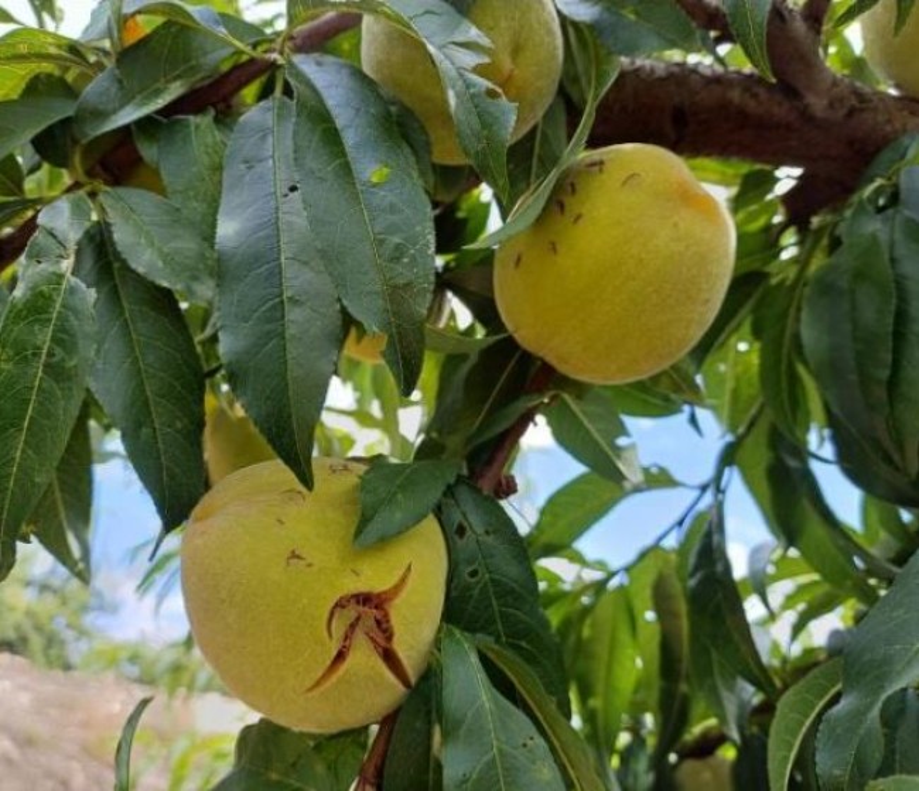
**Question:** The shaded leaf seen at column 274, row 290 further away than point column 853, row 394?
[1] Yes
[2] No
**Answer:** 2

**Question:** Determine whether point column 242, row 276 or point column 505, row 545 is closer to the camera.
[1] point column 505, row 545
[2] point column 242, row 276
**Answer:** 2

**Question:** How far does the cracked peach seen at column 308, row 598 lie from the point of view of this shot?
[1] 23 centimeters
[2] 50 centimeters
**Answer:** 2

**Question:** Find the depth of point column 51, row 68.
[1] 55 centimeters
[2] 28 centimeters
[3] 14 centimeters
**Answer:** 1

